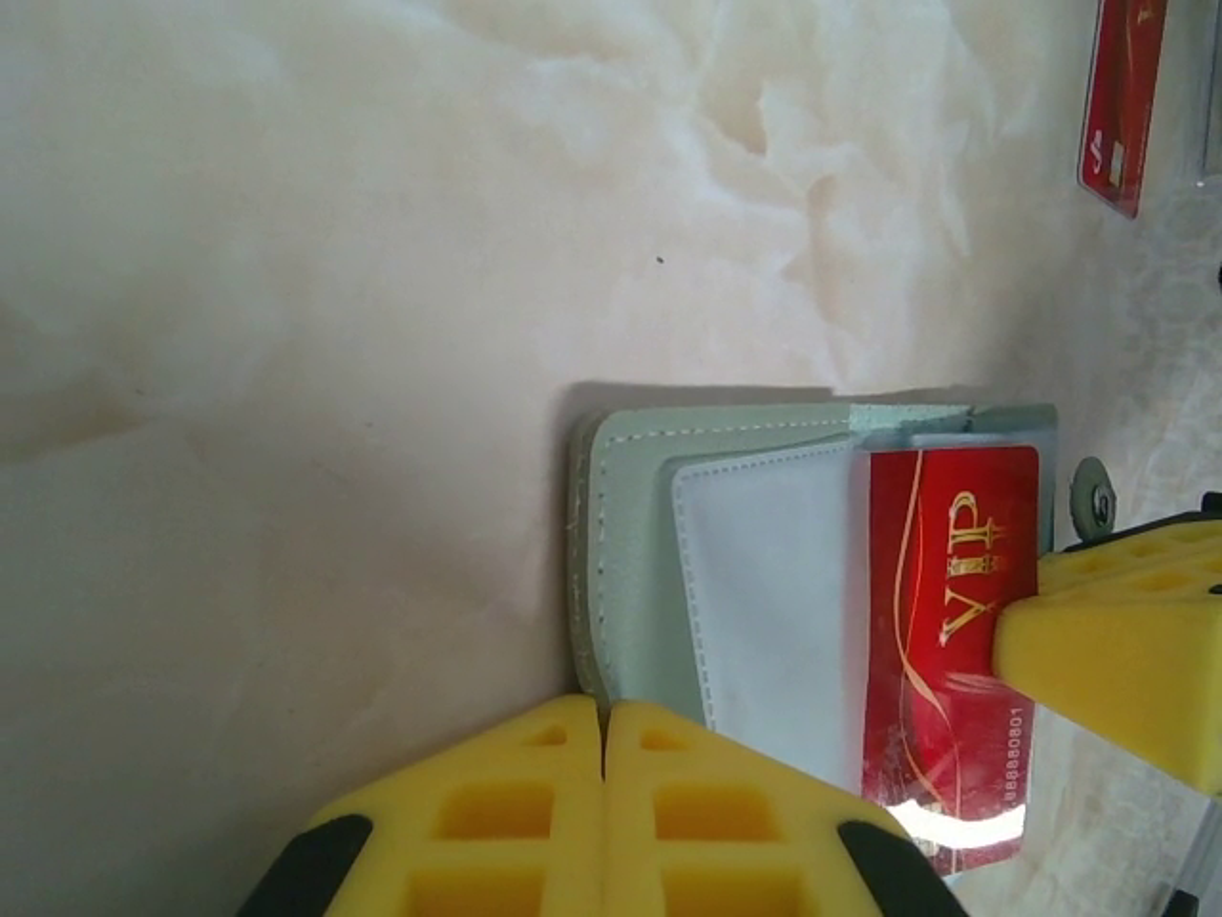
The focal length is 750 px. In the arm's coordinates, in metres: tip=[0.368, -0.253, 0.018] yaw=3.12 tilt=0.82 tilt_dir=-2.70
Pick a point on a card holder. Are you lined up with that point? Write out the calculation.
Card holder: pixel (640, 554)
Spot straight below the gripper: (588, 730)
Offset right in the picture ≈ 0.006 m
Offset up in the picture ≈ 0.023 m
Picture right, in the arm's axes = (cos(yaw), sin(yaw)) = (cos(3.12), sin(3.12)) = (-1.000, 0.022)
Picture up, in the arm's axes = (-sin(yaw), cos(yaw)) = (-0.022, -1.000)
Move = offset right × picture right + offset up × picture up = 0.006 × (-1.000, 0.022) + 0.023 × (-0.022, -1.000) = (-0.007, -0.023) m
Goal = tip + move = (0.368, -0.253) + (-0.007, -0.023) = (0.361, -0.276) m
Distance to move = √((-0.007)² + (-0.023)²) = 0.024 m
Lined up (within 0.02 m)? 0.024 ≥ 0.02, so no
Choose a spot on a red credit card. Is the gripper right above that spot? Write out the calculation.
Red credit card: pixel (949, 631)
Spot straight below the gripper: (588, 730)
Offset right in the picture ≈ 0.080 m
Offset up in the picture ≈ -0.002 m
Picture right, in the arm's axes = (cos(yaw), sin(yaw)) = (cos(3.12), sin(3.12)) = (-1.000, 0.022)
Picture up, in the arm's axes = (-sin(yaw), cos(yaw)) = (-0.022, -1.000)
Move = offset right × picture right + offset up × picture up = 0.080 × (-1.000, 0.022) + (-0.002) × (-0.022, -1.000) = (-0.080, 0.004) m
Goal = tip + move = (0.368, -0.253) + (-0.080, 0.004) = (0.288, -0.249) m
Distance to move = √((-0.080)² + 0.004²) = 0.080 m
Lined up (within 0.02 m)? 0.080 ≥ 0.02, so no
